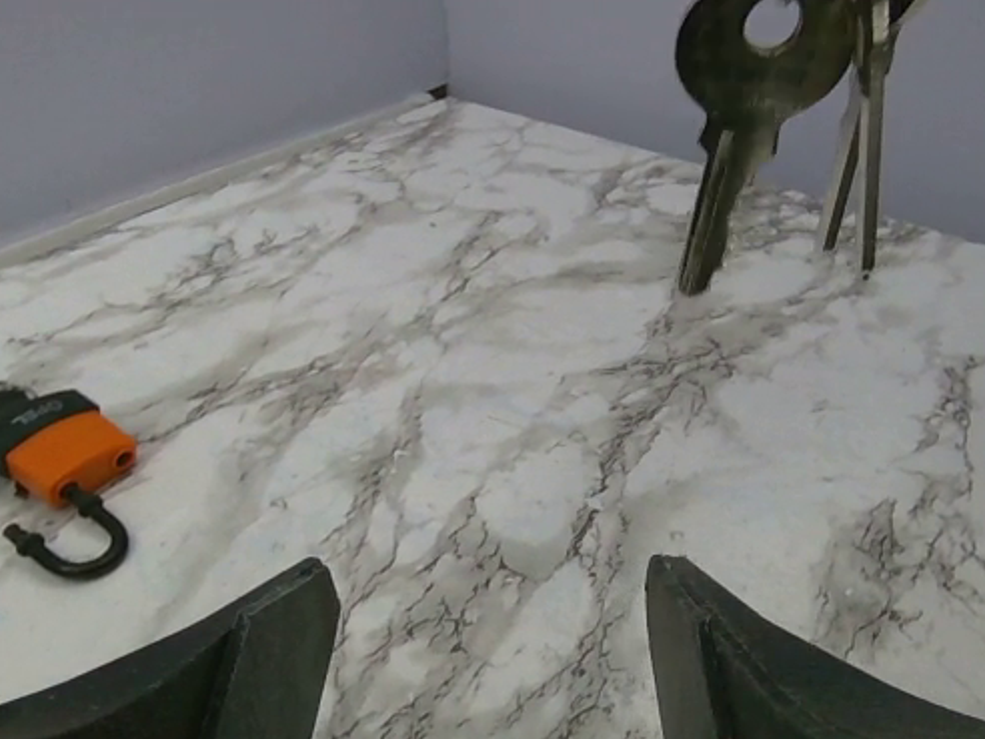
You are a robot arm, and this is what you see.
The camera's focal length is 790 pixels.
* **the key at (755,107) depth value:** 22.2 centimeters.
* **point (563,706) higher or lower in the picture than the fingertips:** Lower.
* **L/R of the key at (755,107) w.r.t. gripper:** Right.
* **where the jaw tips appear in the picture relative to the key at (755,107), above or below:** Below.
